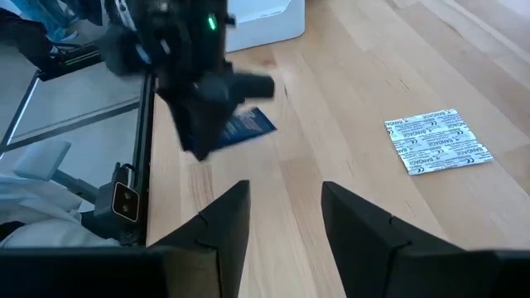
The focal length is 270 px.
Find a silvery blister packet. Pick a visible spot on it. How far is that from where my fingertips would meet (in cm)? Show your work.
Where the fingertips would meet: pixel (290, 193), depth ~ 10.9 cm
Silvery blister packet: pixel (436, 145), depth ~ 32.3 cm
Ahead = object depth - fingertip depth = 32.3 - 10.9 = 21.4 cm
Right of the fingertips ~ 19.9 cm
Down from the fingertips ~ -2.1 cm
Straight-line distance = sqrt(ahead**2 + right**2 + down**2) = sqrt(21.4**2 + 19.9**2 + (-2.1)**2) = 29.3 cm
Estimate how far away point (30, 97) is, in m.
2.27
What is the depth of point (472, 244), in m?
0.26
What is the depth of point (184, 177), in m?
0.38
